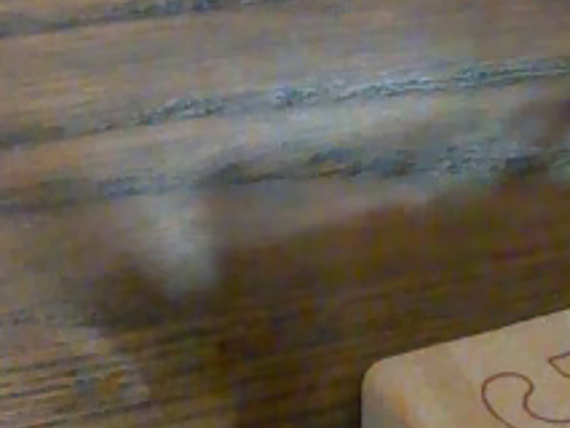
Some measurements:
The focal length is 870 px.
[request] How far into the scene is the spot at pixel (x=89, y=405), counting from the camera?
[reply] 84 mm
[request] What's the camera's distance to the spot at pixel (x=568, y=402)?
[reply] 84 mm
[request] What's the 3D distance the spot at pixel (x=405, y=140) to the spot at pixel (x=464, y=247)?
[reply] 15 mm
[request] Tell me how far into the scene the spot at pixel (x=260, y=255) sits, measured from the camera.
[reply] 83 mm
